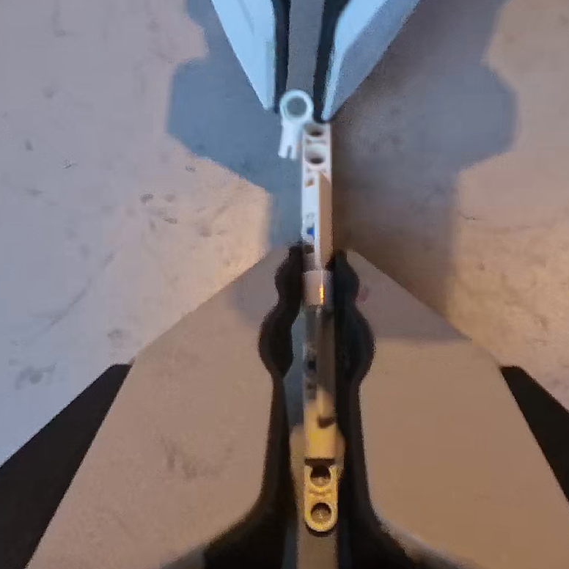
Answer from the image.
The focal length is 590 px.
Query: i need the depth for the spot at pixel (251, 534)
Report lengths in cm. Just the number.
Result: 6.9
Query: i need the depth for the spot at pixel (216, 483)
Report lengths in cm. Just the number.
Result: 7.5
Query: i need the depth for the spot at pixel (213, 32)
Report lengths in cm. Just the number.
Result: 17.6
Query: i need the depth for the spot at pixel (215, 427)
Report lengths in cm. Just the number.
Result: 8.4
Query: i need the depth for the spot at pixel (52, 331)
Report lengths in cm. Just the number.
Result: 15.3
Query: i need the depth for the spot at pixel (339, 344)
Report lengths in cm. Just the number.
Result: 14.1
